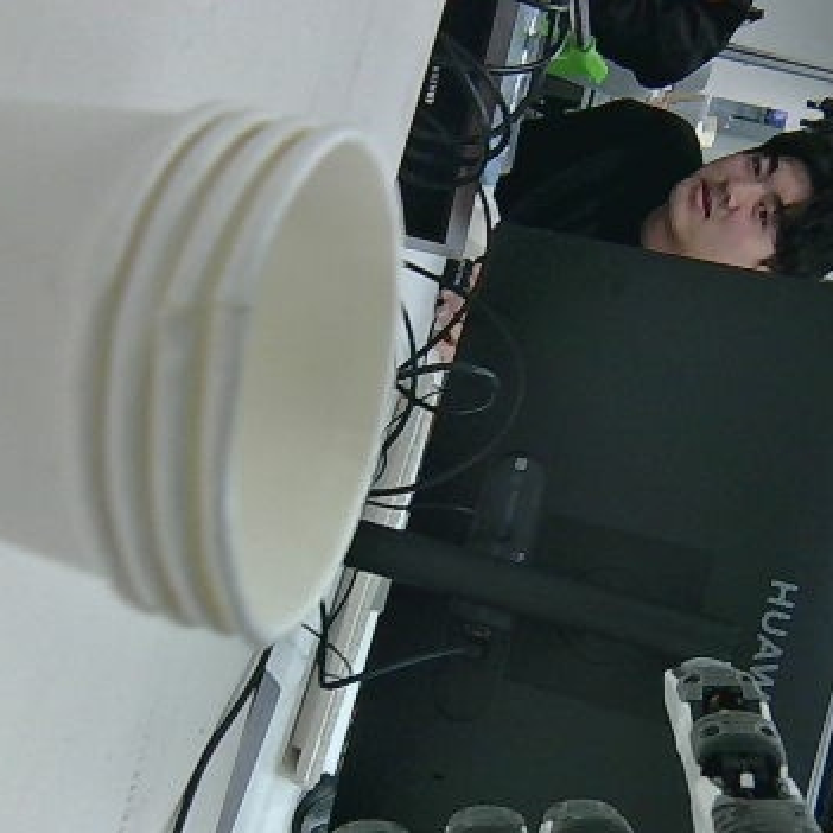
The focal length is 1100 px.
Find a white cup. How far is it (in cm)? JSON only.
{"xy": [91, 335], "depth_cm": 13.3}
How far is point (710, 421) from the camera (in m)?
0.762
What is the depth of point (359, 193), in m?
0.167
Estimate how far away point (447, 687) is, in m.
0.774
